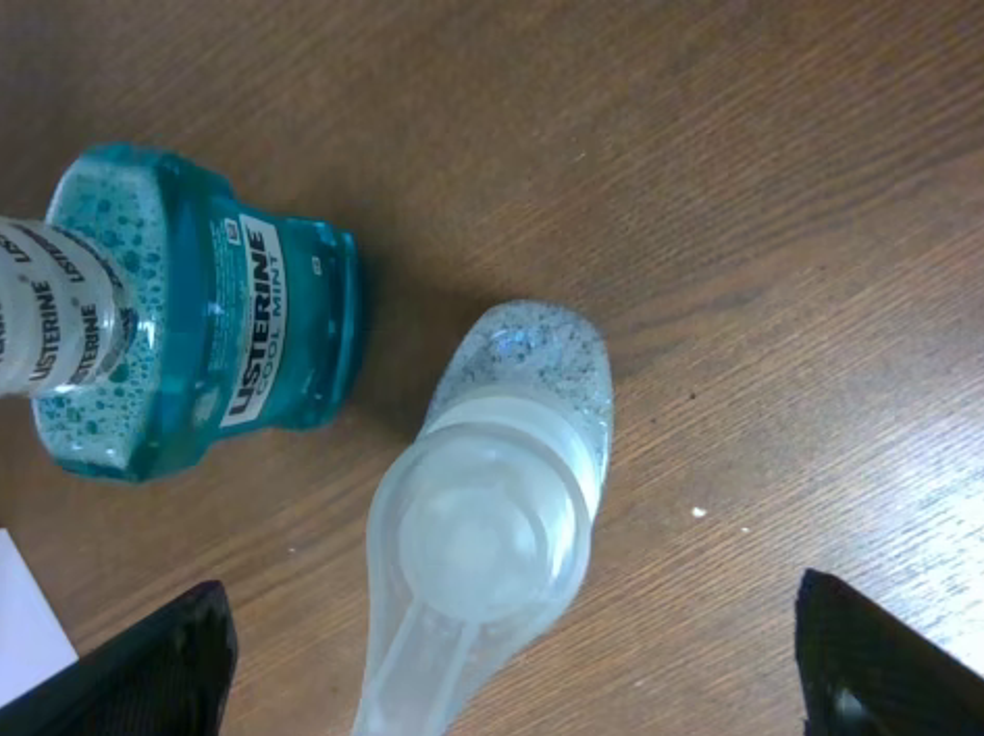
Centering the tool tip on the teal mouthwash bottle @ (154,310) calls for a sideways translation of 7 cm left.
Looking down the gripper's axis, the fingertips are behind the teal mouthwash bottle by 6 cm.
